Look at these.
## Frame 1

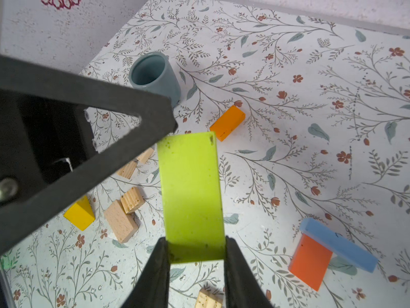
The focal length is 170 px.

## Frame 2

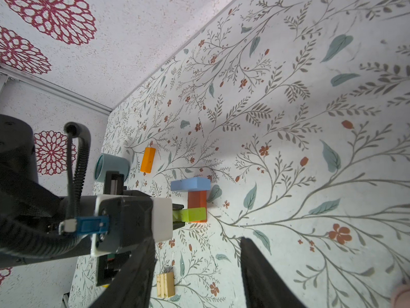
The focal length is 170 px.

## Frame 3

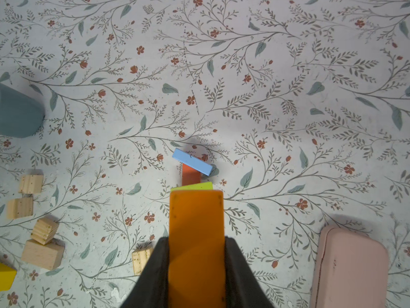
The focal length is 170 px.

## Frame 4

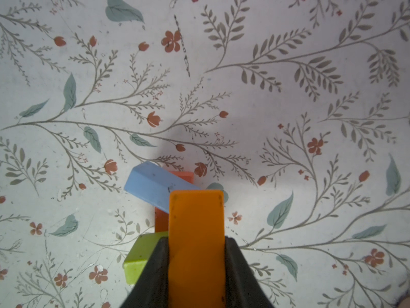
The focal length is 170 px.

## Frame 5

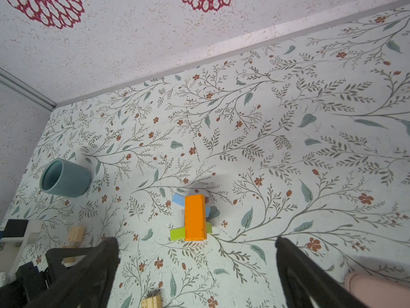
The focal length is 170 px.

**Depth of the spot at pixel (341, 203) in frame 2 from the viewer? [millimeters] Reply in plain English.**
Estimated at 165 millimetres.

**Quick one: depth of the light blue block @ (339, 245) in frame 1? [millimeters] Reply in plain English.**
Estimated at 178 millimetres.

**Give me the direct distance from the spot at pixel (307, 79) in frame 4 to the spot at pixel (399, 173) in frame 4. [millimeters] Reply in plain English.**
107 millimetres or so.

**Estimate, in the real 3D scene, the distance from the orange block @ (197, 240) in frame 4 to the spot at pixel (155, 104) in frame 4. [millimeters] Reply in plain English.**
Just about 103 millimetres.

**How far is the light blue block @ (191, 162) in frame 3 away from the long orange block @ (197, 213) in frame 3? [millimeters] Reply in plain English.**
The distance is about 162 millimetres.

